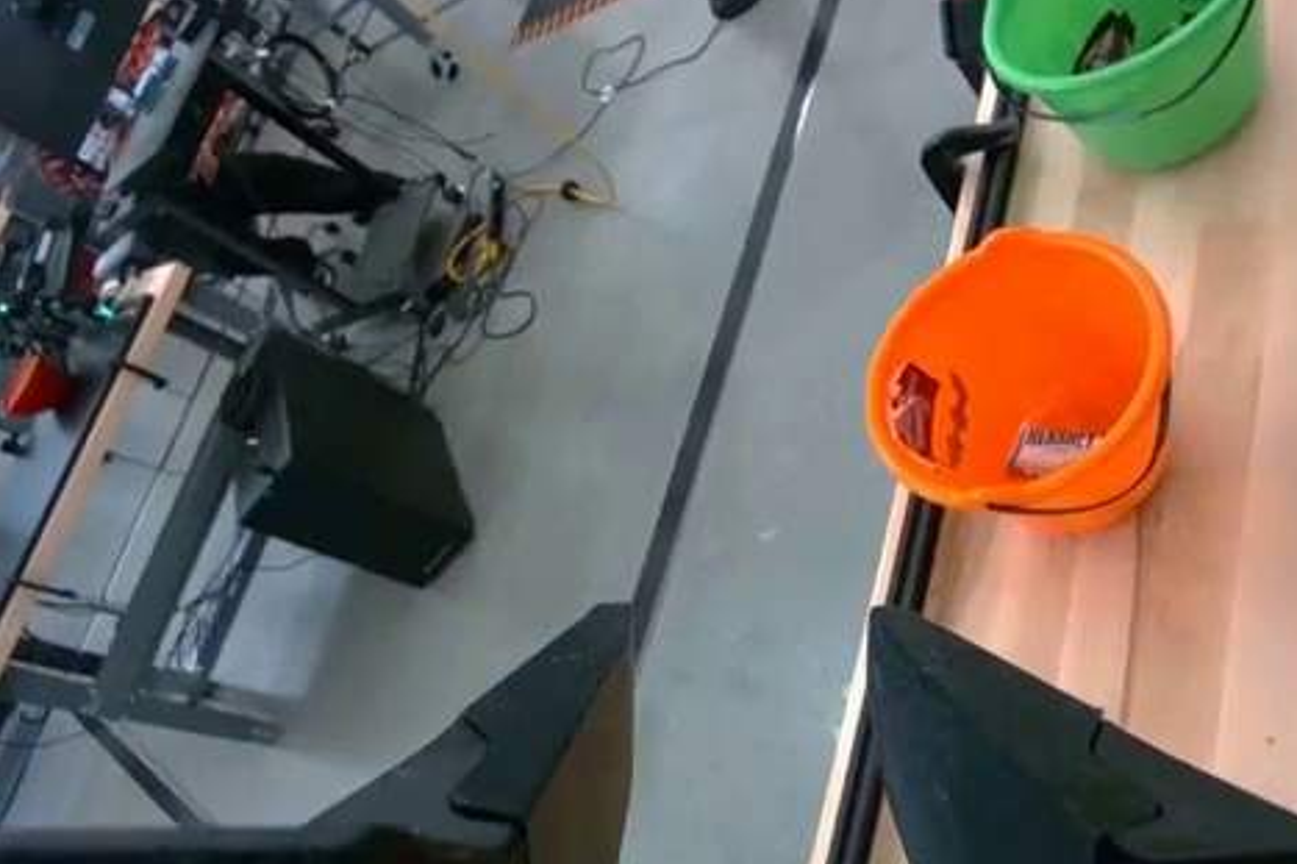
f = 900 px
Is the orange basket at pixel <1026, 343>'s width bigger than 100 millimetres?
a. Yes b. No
a
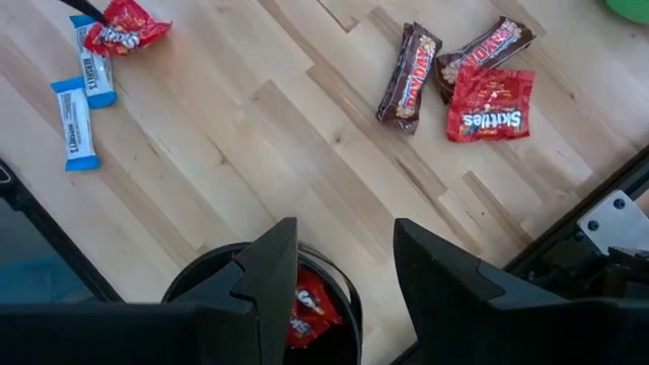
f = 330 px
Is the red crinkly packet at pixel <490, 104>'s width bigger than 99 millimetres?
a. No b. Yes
a
